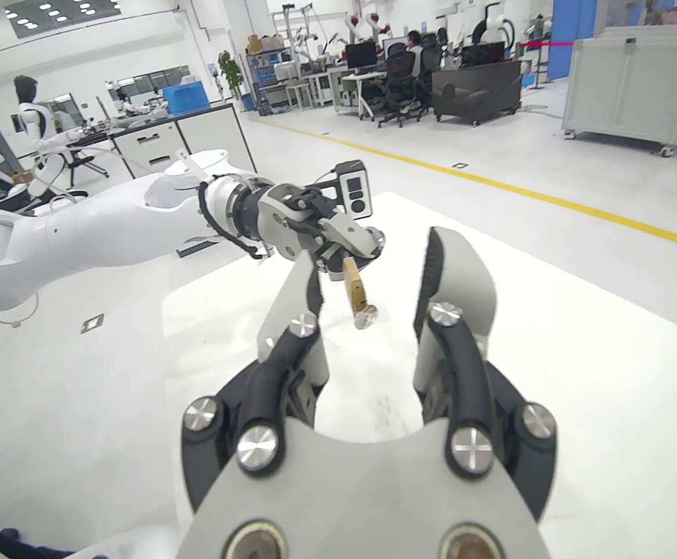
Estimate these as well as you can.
Input: What depth does the camera see the spot at (512, 111) at? Measure in centimetres. Just the number.
Output: 373
Input: What depth does the camera see the spot at (245, 59) at? Measure in centimetres. Just the number.
Output: 536
Input: Between the spot at (610, 182) and the spot at (145, 430), how far is it? Measure in centimetres. Just the number.
Output: 316
Input: Distance of the spot at (161, 486) relative to the spot at (138, 281)? Measure in centimetres. Just the number.
Output: 170
Input: i need the depth for the spot at (138, 281)
Measure in centimetres. Just the number.
Output: 235
Input: What is the depth value of the spot at (62, 48)? Measure in centimetres. Just the number.
Output: 519
Input: Between the spot at (245, 59) and the spot at (512, 111), how far is it? Measure in centimetres. Just the number.
Output: 504
Input: Range to the spot at (610, 182)? Measure in centimetres. Just the number.
Output: 183
